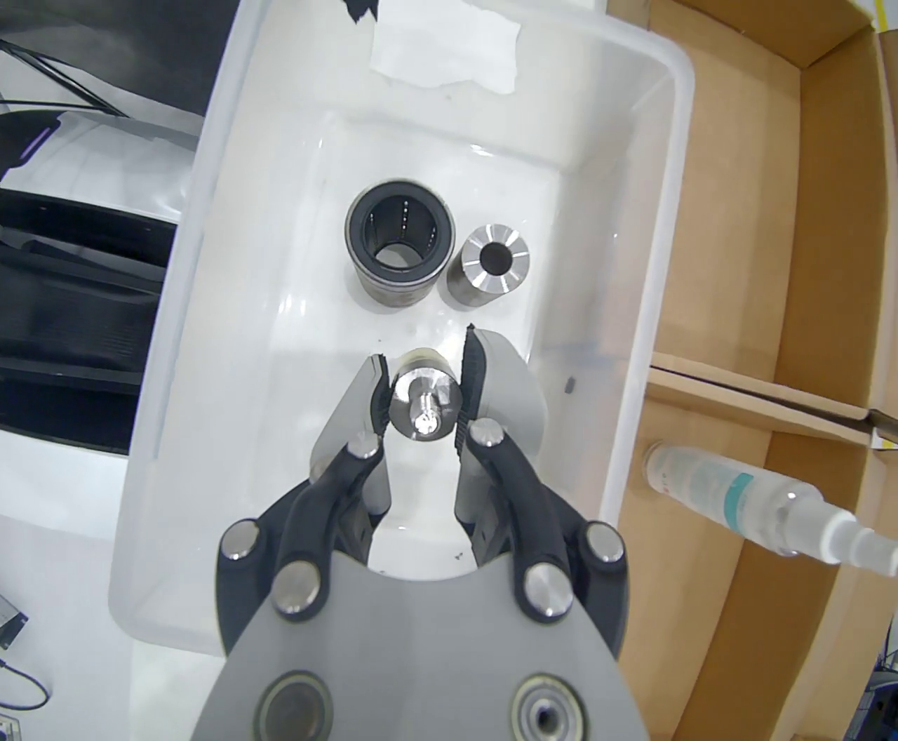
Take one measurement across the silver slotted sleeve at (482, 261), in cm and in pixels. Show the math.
Actual size ~ 3.6 cm
Edges: (464, 243), (512, 290)
Apparent size = sqrt((512 - 464)**2 + (290 - 243)**2) = 67 px
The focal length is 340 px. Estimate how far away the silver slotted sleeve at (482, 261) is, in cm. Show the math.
Depth = focal length * actual size / apparent size = 340 * 3.6 / 67 = 18.3 cm
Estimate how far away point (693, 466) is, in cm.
20.5
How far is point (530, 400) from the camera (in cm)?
10.0
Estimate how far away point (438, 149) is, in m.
0.226
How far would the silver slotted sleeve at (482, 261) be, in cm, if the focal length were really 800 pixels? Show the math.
Depth = focal length * actual size / apparent size = 800 * 3.6 / 67 = 43.0 cm
